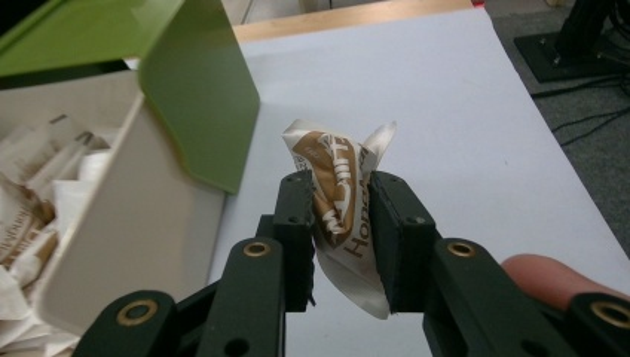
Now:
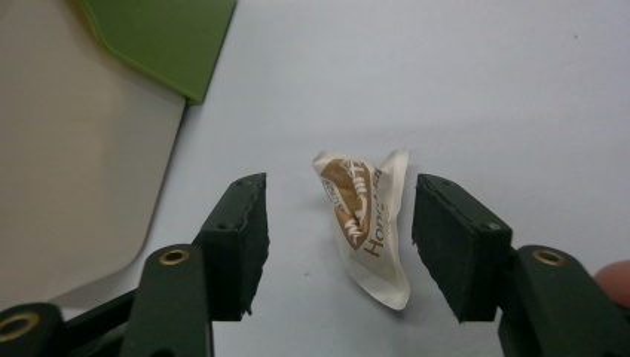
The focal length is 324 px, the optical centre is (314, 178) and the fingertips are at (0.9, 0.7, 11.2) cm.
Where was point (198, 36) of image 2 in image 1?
[235, 144]
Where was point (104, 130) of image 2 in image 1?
[181, 229]
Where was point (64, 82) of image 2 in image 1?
[164, 201]
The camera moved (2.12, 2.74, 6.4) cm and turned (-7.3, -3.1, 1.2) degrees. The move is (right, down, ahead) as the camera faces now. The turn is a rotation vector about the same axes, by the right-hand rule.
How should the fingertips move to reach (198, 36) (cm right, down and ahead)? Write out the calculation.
Same point in image 1: (235, 144)
Lens distortion: small
Without the rotation = (235, 144) rotated by (7.3, 3.1, -1.2) degrees = (251, 104)
Disparity in y = 104 − 36 = 68 px
Pixels from centre = 104 − 178 = -74 px
Depth = (focal length × move down − pixels from centre × move ahead) / disparity = (324 × 2.74 − (-74) × 6.4) / 68 = (887.76 − (-473.6)) / 68 = 1361.36 / 68 = 20.0 cm
Right of the camera = (x − centre x) × depth / focal length = (198 − 314) × 20.0 / 324 = -7.2 cm
Down from the camera = (y − centre y) × depth / focal length = (36 − 178) × 20.0 / 324 = -8.8 cm
Offset = (right, down, depth) − fingertips = (-7.2, -8.8, 20.0) − (0.9, 0.7, 11.2) = (-8.1, -9.5, 8.8) cm
Between the fingers? no
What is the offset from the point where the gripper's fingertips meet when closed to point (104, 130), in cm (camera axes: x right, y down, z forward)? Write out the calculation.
Same point in image 1: (181, 229)
Lens distortion: small
Without the rotation = (181, 229) rotated by (7.3, 3.1, -1.2) degrees = (203, 189)
Disparity in x = 203 − 104 = 99 px
Pixels from centre = 203 − 314 = -111 px
Depth = (focal length × move right − pixels from centre × move ahead) / disparity = (324 × 2.12 − (-111) × 6.4) / 99 = (686.88 − (-710.4)) / 99 = 1397.28 / 99 = 14.1 cm
Right of the camera = (x − centre x) × depth / focal length = (104 − 314) × 14.1 / 324 = -9.1 cm
Down from the camera = (y − centre y) × depth / focal length = (130 − 178) × 14.1 / 324 = -2.1 cm
Offset = (right, down, depth) − fingertips = (-9.1, -2.1, 14.1) − (0.9, 0.7, 11.2) = (-10.0, -2.8, 2.9) cm
Between the fingers? no
